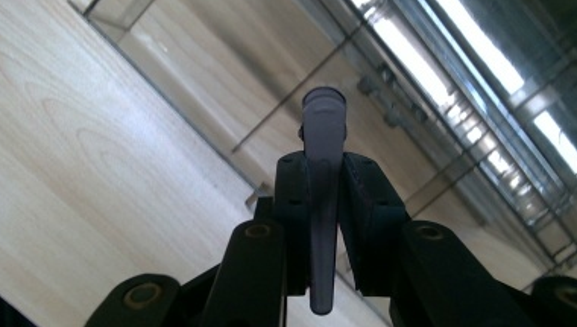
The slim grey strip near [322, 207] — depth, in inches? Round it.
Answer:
4
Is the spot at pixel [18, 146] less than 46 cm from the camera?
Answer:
Yes
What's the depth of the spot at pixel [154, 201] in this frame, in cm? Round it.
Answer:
23
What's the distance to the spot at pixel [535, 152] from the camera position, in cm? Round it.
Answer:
21
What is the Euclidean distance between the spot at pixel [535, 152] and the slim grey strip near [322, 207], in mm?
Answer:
196
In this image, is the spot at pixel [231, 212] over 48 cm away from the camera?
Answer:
No
